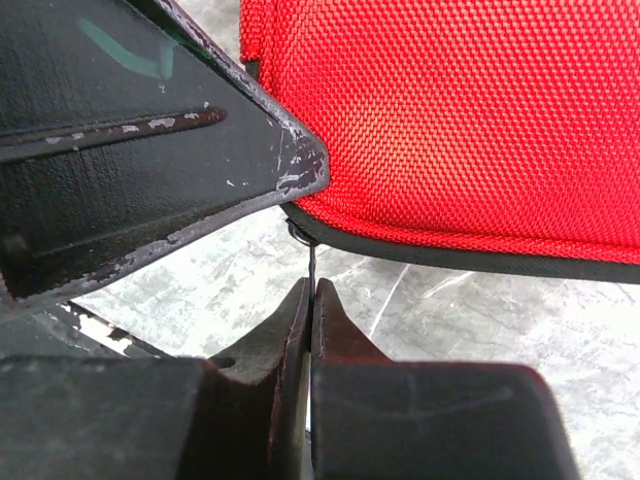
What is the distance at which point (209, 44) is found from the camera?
0.084 meters

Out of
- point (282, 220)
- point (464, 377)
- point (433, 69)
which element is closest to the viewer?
point (464, 377)

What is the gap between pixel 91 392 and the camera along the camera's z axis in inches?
1.27

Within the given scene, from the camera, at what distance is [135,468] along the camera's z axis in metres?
0.029

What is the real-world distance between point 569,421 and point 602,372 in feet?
0.114

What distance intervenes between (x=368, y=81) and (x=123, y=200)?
0.213 ft

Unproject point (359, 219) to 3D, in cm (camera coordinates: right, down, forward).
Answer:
(1.2, -0.6, 12.2)

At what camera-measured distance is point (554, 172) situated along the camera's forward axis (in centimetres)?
10.6

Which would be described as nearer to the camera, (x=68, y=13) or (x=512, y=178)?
(x=68, y=13)

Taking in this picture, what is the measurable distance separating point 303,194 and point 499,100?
0.057m

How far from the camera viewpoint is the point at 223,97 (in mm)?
91

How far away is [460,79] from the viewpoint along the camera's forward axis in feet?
0.332

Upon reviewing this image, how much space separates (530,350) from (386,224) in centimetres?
15.6

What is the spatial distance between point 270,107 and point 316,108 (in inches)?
0.54

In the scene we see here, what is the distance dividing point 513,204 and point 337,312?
5.7 cm

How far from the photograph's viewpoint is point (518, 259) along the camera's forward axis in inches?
4.62

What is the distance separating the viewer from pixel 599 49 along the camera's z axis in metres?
0.098

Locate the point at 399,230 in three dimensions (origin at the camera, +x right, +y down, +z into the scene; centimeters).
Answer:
(2.3, -0.3, 11.6)

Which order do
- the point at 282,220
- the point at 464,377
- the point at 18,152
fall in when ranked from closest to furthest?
1. the point at 464,377
2. the point at 18,152
3. the point at 282,220

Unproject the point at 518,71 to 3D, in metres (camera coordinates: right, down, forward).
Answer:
(0.050, -0.042, 0.099)

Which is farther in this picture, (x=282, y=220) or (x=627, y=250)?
(x=282, y=220)

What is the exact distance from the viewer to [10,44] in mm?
65

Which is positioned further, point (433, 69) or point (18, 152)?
point (433, 69)
